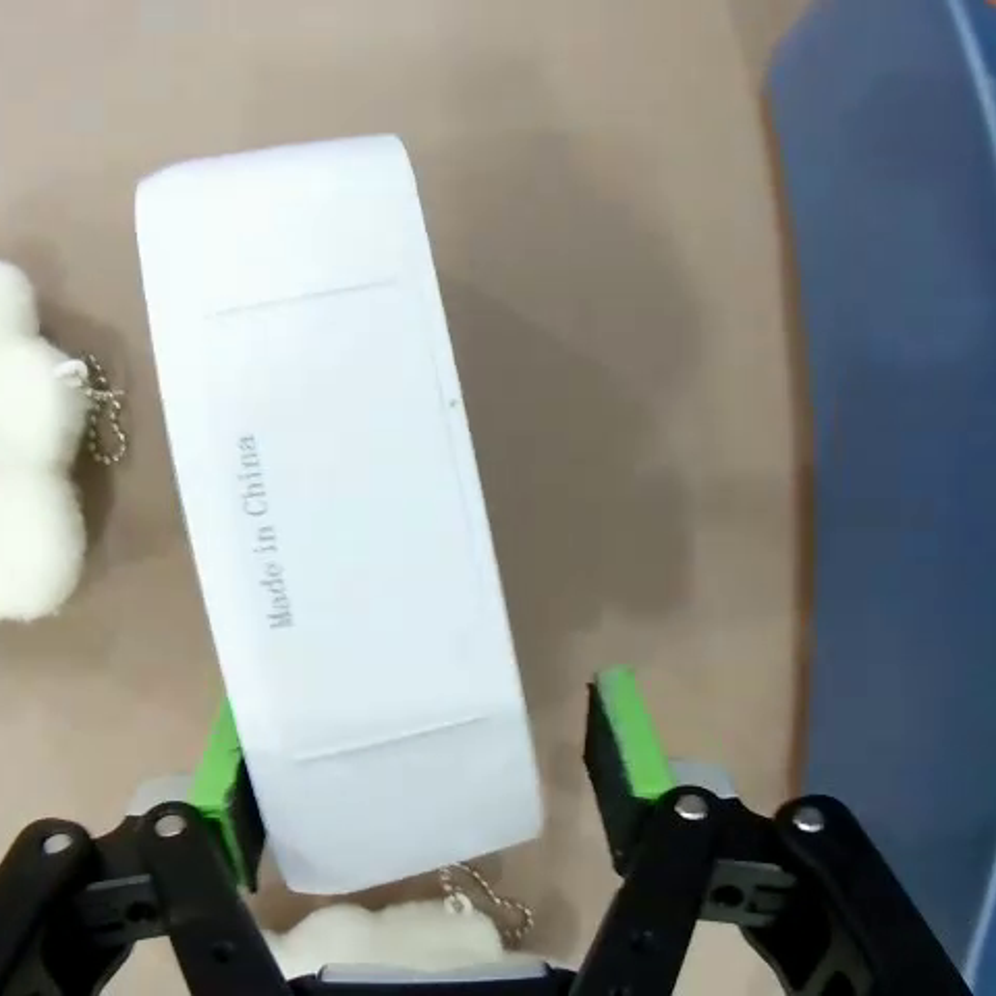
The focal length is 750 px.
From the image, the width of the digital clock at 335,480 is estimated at 0.048 meters.
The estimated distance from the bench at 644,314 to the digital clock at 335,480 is 0.113 meters.
